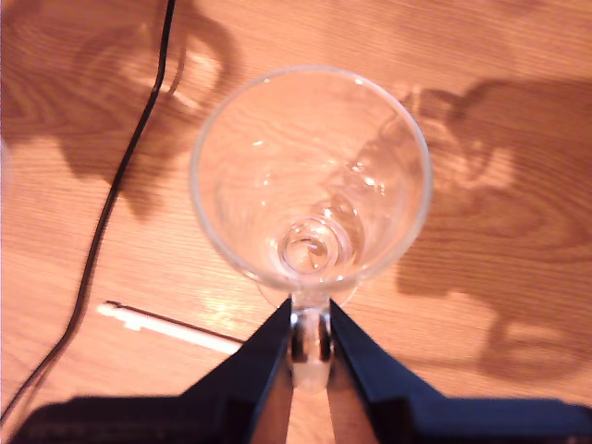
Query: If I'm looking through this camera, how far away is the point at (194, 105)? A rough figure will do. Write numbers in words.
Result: Eleven inches.
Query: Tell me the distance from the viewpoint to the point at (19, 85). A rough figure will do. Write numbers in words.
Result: Twelve inches.
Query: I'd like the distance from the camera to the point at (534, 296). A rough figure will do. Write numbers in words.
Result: Ten inches.
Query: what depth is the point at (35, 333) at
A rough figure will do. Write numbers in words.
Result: Twelve inches.
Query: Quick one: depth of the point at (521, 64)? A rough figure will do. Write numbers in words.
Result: Ten inches.
